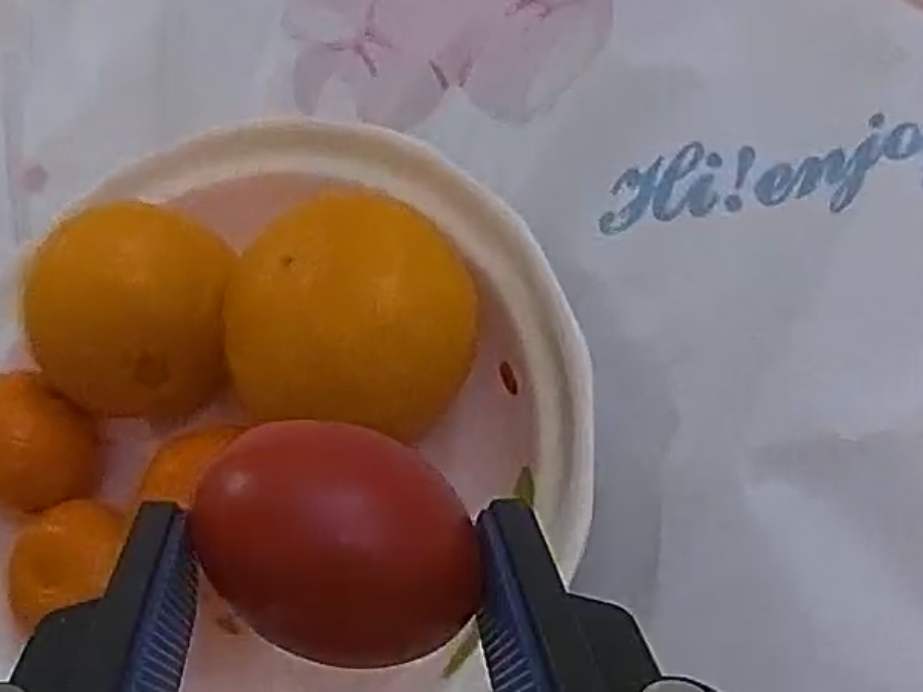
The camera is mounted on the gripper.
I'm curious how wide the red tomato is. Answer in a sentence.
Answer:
The red tomato is roughly 3.7 centimetres across.
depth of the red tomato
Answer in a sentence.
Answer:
The estimated depth of the red tomato from the camera is 10.7 centimetres.
